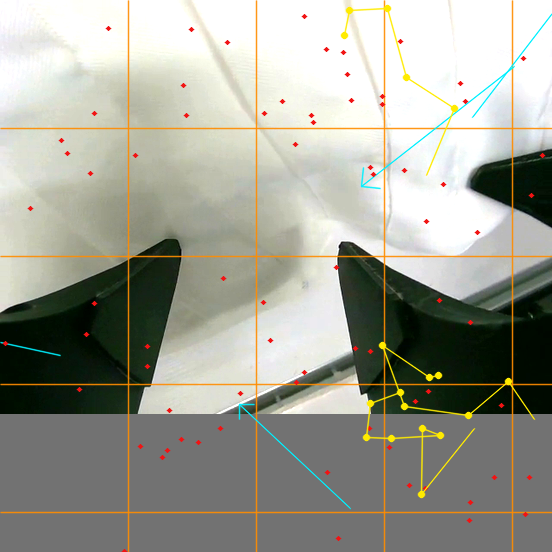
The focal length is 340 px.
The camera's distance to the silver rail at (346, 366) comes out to 30.4 cm.
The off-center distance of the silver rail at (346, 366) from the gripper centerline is 7.5 cm right.
